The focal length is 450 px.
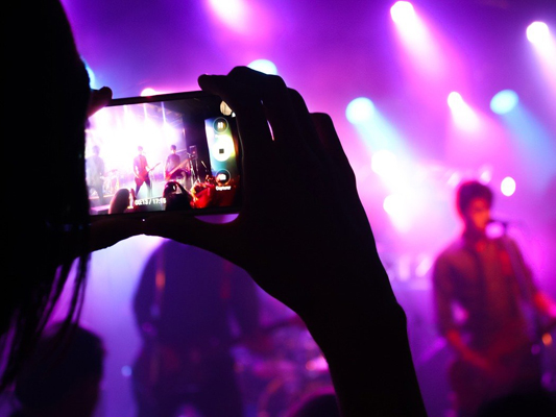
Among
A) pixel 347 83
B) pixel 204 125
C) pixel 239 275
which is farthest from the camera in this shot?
pixel 347 83

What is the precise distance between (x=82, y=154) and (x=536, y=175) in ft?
14.5

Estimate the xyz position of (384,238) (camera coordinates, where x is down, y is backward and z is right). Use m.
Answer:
(0.28, -4.18, 1.00)

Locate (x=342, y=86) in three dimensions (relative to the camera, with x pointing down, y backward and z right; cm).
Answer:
(-109, -396, 58)

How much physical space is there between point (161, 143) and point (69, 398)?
1255mm

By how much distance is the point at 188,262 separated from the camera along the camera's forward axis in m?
3.27

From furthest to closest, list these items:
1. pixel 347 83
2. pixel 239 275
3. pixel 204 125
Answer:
pixel 347 83
pixel 239 275
pixel 204 125

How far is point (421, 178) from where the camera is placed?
13.7 ft

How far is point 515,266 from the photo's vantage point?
304 cm

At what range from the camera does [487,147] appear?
4181 mm

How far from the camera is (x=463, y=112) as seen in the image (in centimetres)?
412

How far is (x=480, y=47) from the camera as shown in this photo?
12.7ft

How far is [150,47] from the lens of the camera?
3558mm

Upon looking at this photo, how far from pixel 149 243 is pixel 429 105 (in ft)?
8.96

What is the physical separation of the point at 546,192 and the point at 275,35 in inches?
110

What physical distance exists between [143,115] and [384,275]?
2.31ft

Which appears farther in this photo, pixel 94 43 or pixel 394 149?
pixel 394 149

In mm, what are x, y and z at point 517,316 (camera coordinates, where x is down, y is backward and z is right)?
(725, -2987, 1612)

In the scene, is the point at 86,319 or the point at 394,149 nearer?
the point at 86,319

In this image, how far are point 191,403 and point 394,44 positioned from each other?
3298mm

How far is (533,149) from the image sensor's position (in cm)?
411

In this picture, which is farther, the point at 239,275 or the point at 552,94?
the point at 552,94

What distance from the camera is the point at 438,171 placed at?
4.16 metres
